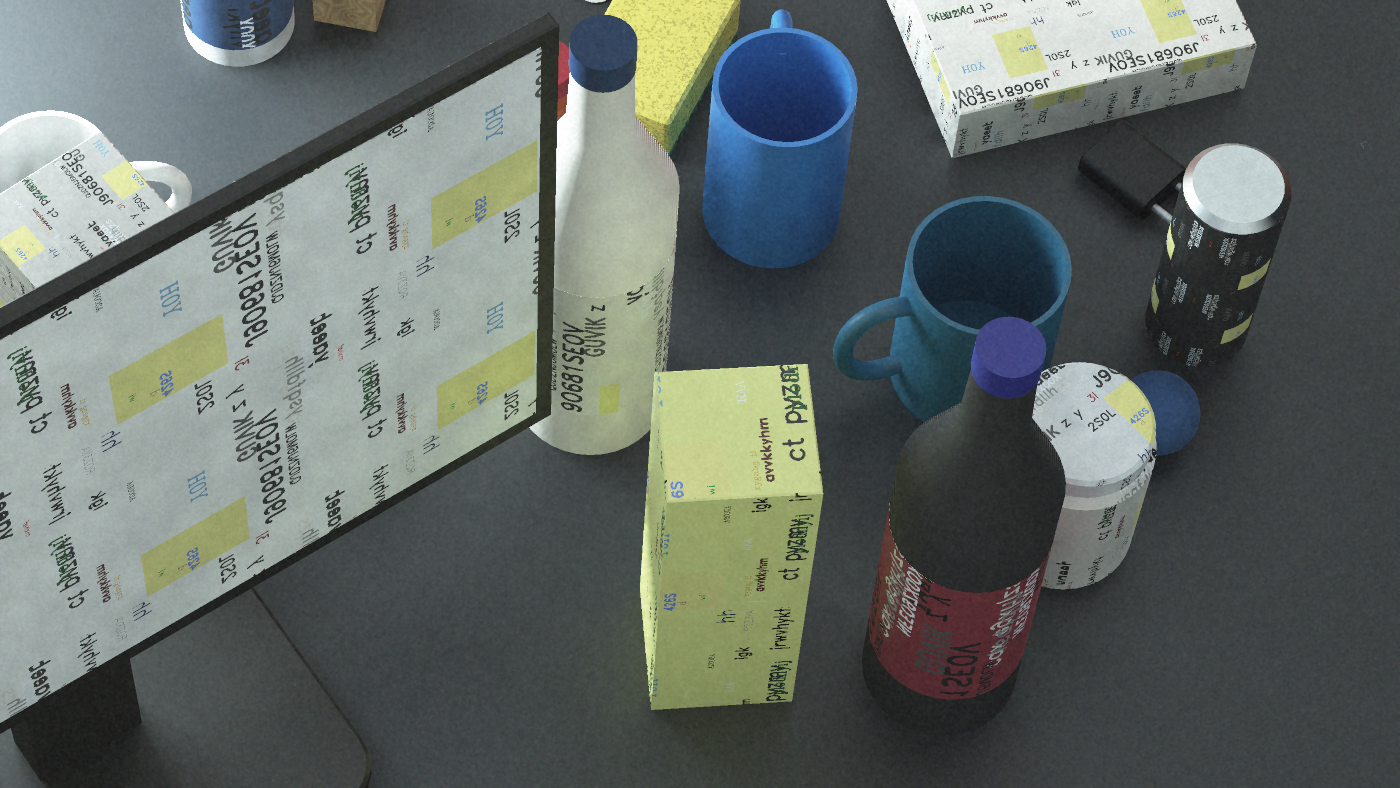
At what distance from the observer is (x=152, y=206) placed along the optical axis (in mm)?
1721

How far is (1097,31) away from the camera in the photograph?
1.995m

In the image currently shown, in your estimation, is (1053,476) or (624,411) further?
(624,411)

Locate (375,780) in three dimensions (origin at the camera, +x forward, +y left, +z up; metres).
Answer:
(1.805, 0.155, -0.184)

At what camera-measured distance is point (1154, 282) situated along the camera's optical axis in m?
1.924

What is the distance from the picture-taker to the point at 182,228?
1.469 meters

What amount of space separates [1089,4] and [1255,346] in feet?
0.674

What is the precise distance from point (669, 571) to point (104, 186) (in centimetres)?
31.2

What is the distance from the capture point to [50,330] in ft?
4.809

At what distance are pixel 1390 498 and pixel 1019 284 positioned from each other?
0.706 ft

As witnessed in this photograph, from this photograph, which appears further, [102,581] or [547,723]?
[547,723]

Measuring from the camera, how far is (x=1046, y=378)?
5.934 ft

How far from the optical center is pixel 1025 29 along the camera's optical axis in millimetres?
1993

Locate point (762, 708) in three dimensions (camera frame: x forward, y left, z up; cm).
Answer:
(183.3, -3.0, -15.2)

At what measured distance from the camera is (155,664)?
1819mm

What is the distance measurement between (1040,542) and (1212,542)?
23.3 cm

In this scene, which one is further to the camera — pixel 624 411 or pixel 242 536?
pixel 624 411
